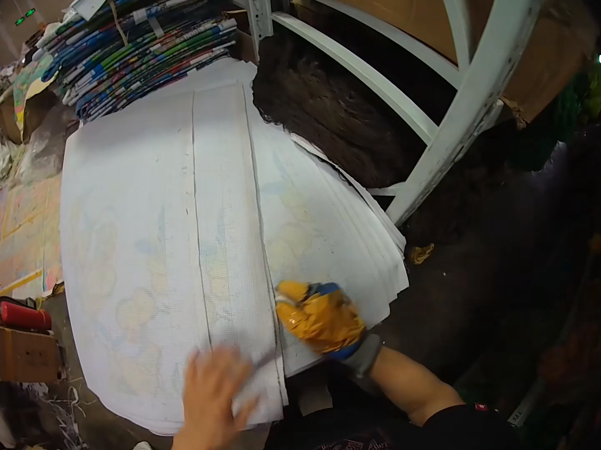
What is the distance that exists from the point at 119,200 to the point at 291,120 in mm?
359

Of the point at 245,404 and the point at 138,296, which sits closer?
the point at 245,404

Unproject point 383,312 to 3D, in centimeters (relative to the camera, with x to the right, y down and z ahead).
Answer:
(14.7, 14.9, 41.0)

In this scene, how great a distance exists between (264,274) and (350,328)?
15.7cm

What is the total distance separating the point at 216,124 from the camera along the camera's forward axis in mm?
474

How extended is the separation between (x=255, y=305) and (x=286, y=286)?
0.072 metres

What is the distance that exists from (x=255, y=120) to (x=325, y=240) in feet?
0.930

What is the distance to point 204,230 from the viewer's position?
38.8 centimetres

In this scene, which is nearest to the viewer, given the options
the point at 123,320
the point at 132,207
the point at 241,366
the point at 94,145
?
the point at 241,366

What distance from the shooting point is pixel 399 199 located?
0.394m

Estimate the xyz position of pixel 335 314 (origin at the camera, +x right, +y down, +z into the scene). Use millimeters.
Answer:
(42, 101, 278)

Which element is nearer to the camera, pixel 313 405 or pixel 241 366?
pixel 241 366

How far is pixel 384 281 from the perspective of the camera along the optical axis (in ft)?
1.342

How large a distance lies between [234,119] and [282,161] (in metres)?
0.139

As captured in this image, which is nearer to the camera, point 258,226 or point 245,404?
point 245,404

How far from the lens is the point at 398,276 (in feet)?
1.394

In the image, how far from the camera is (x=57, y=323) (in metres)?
0.908

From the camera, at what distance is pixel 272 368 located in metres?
0.343

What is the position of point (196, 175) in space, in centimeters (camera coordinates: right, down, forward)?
(-18.2, -8.9, 42.3)

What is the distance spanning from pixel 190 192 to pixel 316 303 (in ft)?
0.925

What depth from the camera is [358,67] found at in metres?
0.332

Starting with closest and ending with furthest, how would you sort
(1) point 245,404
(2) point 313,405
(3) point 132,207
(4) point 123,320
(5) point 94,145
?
(1) point 245,404, (4) point 123,320, (3) point 132,207, (5) point 94,145, (2) point 313,405

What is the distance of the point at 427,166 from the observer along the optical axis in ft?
0.970
